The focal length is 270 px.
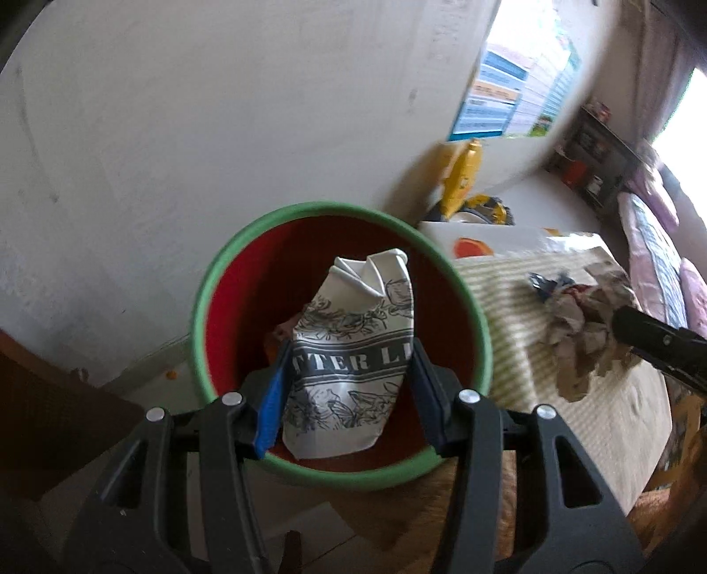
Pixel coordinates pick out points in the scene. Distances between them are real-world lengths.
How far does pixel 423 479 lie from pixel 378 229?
0.23 meters

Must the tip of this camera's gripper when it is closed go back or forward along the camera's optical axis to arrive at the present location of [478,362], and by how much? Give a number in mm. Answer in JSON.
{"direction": "forward", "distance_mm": 63}

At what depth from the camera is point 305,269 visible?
0.30 m

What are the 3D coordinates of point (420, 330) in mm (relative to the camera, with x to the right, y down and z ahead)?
(76, 58, 293)

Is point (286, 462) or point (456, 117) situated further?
point (456, 117)

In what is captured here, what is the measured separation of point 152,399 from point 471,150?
104.1 centimetres

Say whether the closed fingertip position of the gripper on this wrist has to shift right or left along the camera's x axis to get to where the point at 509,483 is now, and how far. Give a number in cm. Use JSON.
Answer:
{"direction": "right", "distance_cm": 9.7}

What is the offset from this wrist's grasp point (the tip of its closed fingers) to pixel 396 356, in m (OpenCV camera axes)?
(0.017, -0.005, -0.029)

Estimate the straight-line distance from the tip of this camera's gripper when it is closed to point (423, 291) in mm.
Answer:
165

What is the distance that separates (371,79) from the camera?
350mm

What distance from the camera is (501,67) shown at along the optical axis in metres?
0.48

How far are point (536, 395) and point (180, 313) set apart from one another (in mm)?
599

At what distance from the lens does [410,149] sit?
564 millimetres

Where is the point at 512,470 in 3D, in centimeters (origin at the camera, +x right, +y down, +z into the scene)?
(10.2, 12.2, 11.7)

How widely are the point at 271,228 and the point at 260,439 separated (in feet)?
0.67

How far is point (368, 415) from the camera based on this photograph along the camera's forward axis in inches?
3.81

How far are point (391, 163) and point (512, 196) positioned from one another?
116.8 centimetres

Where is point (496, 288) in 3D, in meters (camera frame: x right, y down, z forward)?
(0.162, 0.012, 0.275)

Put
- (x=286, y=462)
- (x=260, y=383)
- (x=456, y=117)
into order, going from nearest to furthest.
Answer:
(x=260, y=383) → (x=286, y=462) → (x=456, y=117)

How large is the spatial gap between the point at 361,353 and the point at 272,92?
34.0cm

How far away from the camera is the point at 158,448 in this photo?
1.86 inches

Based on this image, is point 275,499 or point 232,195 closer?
point 232,195

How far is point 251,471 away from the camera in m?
0.47

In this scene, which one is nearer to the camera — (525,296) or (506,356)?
(506,356)

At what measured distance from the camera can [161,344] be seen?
19.22 inches

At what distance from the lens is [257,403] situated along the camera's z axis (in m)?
0.07

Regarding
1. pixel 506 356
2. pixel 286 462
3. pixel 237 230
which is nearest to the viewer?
pixel 286 462
